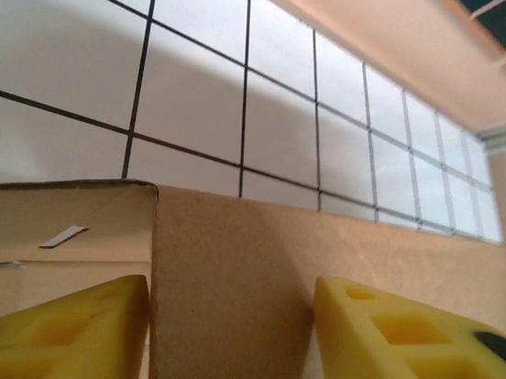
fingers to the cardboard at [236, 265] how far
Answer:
1.0 cm
